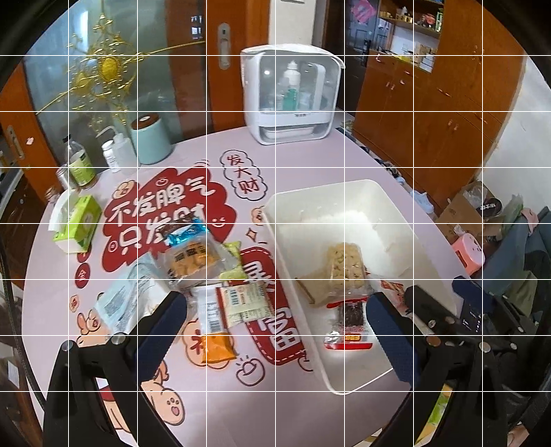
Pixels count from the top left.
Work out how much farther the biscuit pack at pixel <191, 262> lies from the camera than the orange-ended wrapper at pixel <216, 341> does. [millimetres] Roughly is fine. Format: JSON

{"result_mm": 43}

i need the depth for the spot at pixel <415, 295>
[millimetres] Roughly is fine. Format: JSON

{"result_mm": 124}

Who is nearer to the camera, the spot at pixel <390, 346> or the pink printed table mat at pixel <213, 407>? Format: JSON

{"result": "spot at pixel <390, 346>"}

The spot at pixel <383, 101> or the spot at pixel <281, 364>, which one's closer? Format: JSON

{"result": "spot at pixel <281, 364>"}

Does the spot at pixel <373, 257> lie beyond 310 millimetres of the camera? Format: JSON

{"result": true}

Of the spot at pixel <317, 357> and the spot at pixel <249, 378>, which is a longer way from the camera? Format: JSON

{"result": "spot at pixel <249, 378>"}

